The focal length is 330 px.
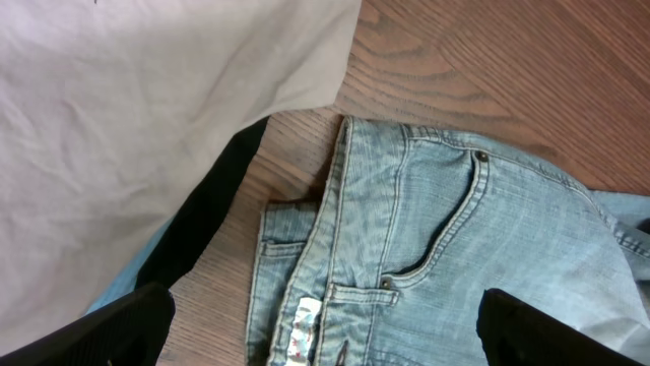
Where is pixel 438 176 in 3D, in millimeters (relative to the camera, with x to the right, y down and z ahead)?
(77, -5, 225)

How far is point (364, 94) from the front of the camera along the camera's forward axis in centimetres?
23.6

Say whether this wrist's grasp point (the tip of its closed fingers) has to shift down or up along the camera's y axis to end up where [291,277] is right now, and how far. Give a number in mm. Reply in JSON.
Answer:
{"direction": "down", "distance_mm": 29}

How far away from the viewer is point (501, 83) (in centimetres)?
25.6

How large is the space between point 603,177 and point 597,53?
0.106m

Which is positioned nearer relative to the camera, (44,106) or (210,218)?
(44,106)

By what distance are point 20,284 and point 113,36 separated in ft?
0.464

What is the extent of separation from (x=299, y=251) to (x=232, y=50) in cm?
13.1

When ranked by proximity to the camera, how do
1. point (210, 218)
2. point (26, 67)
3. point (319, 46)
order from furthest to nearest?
point (210, 218), point (319, 46), point (26, 67)

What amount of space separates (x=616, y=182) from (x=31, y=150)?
42.9cm

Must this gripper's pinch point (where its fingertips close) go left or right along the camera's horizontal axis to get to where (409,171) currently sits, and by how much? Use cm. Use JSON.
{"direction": "right", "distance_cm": 5.7}

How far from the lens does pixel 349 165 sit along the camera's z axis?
0.701 ft

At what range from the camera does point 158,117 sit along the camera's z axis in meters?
0.178

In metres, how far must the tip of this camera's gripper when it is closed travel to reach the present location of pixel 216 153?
0.119

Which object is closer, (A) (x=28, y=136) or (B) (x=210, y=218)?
(A) (x=28, y=136)

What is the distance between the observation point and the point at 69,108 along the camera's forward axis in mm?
165

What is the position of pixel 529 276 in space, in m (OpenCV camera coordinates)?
(0.157, 0.071, 0.253)

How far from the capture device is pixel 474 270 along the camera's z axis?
0.247m

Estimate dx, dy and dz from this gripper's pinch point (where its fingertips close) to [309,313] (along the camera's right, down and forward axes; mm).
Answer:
(-11, 55, 131)

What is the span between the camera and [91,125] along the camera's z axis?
17.0 cm

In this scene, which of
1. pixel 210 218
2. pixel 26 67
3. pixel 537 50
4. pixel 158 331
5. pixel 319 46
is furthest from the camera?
pixel 537 50

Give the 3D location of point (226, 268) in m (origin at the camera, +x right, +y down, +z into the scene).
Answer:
(-0.071, 0.061, 0.236)

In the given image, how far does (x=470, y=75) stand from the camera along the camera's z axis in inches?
9.83

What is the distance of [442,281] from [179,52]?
230 millimetres

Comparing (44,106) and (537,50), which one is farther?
(537,50)

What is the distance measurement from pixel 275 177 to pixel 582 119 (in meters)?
0.260

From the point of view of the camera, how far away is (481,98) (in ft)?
0.834
